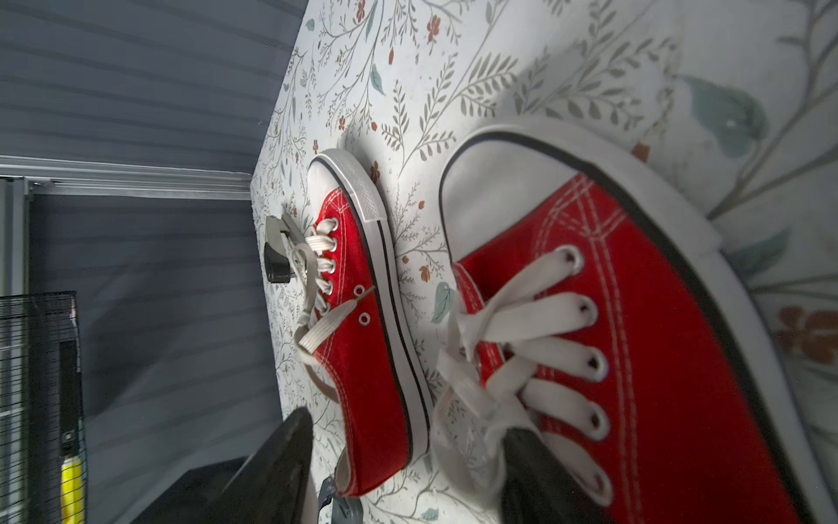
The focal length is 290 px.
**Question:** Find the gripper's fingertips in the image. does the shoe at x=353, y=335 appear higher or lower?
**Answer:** Higher

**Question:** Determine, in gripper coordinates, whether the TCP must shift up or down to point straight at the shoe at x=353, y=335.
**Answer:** down

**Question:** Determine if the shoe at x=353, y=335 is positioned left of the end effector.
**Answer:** Yes

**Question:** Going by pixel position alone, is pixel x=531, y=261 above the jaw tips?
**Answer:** Yes

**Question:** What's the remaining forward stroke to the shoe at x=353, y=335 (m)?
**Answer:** 0.097

